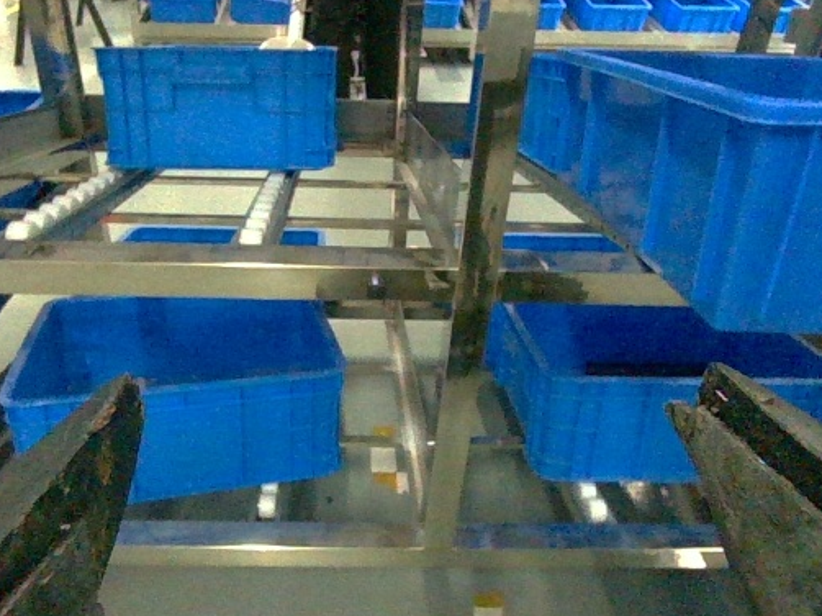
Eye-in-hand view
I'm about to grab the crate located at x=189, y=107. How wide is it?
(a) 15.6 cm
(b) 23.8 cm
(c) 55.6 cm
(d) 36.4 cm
(a)

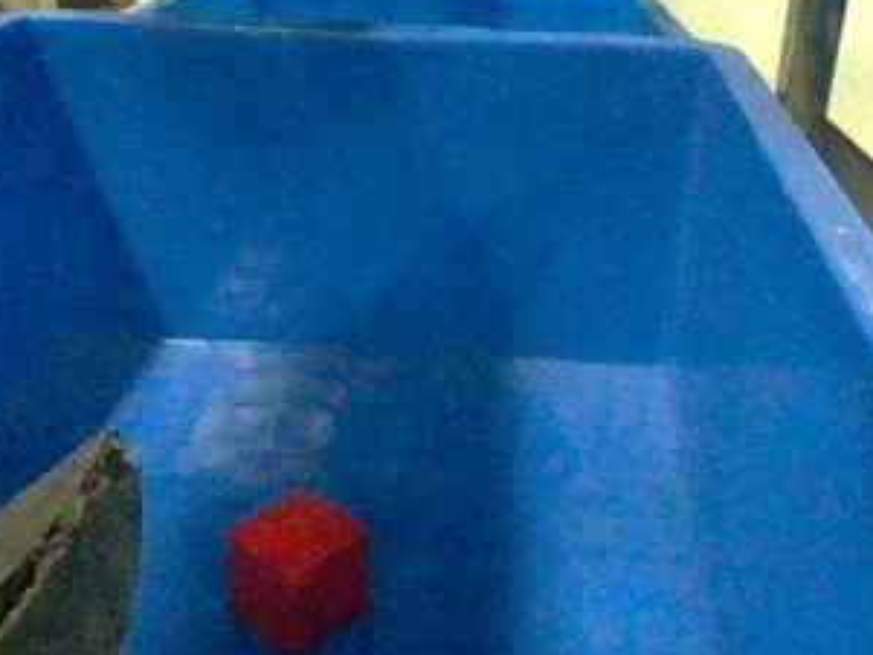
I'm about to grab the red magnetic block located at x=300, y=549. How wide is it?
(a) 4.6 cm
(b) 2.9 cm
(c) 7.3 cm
(a)

